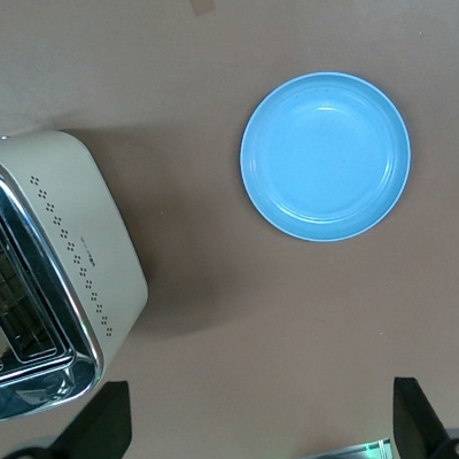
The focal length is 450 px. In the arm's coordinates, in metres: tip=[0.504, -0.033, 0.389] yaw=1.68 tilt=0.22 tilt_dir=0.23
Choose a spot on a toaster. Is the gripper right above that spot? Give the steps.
Toaster: pixel (20, 211)
Spot straight below the gripper: (274, 175)
Offset right in the image ~ -0.206 m
Offset up in the image ~ 0.012 m (measured in the arm's xy plane; from this camera angle, the point appears below the landing spot)
Image right, in the arm's axes = (cos(yaw), sin(yaw)) = (cos(1.68), sin(1.68)) = (-0.109, 0.994)
Image up, in the arm's axes = (-sin(yaw), cos(yaw)) = (-0.994, -0.109)
Move = offset right * image right + offset up * image up = -0.206 * (-0.109, 0.994) + 0.012 * (-0.994, -0.109) = (0.011, -0.206) m
New position = tip + move = (0.504, -0.033) + (0.011, -0.206) = (0.515, -0.239) m
Distance to move = sqrt(0.011**2 + (-0.206)**2) = 0.206 m
Lined up (within 0.02 m)? 0.206 >= 0.02, so no
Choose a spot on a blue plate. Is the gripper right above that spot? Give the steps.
Blue plate: pixel (326, 150)
Spot straight below the gripper: (274, 175)
Offset right in the image ~ 0.062 m
Offset up in the image ~ 0.027 m
Image right, in the arm's axes = (cos(yaw), sin(yaw)) = (cos(1.68), sin(1.68)) = (-0.109, 0.994)
Image up, in the arm's axes = (-sin(yaw), cos(yaw)) = (-0.994, -0.109)
Move = offset right * image right + offset up * image up = 0.062 * (-0.109, 0.994) + 0.027 * (-0.994, -0.109) = (-0.034, 0.059) m
New position = tip + move = (0.504, -0.033) + (-0.034, 0.059) = (0.470, 0.026) m
Distance to move = sqrt((-0.034)**2 + 0.059**2) = 0.068 m
Lined up (within 0.02 m)? 0.068 >= 0.02, so no
